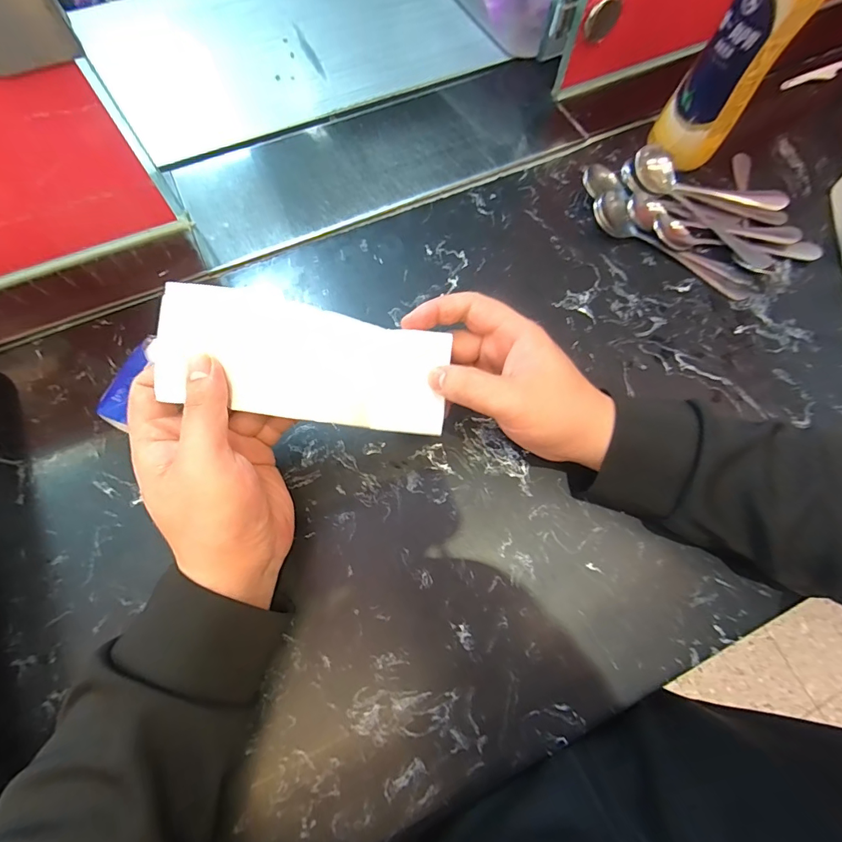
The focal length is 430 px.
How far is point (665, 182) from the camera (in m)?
0.409
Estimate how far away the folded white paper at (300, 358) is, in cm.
27.6
